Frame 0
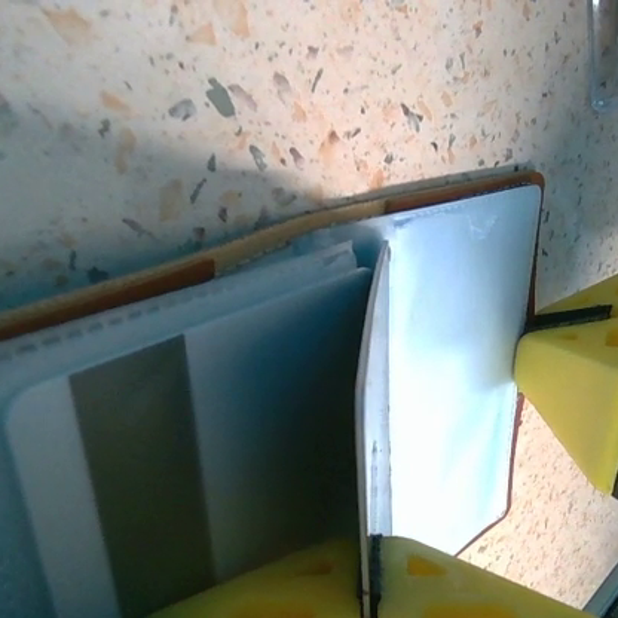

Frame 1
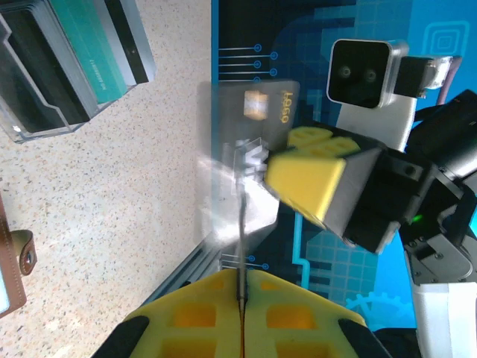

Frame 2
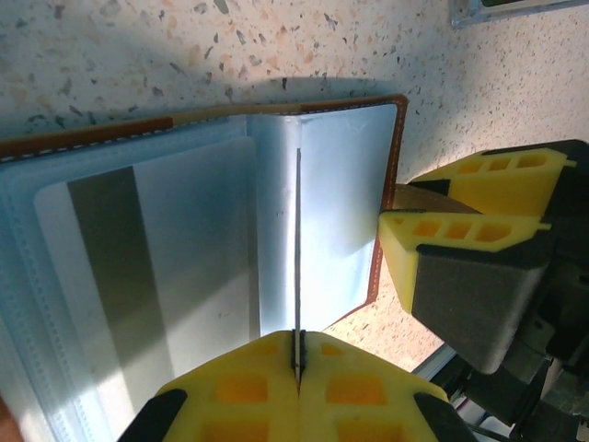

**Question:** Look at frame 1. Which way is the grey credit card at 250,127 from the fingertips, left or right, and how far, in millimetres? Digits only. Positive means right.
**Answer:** 3

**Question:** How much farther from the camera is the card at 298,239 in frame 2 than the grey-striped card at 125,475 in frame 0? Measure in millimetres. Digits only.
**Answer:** 54

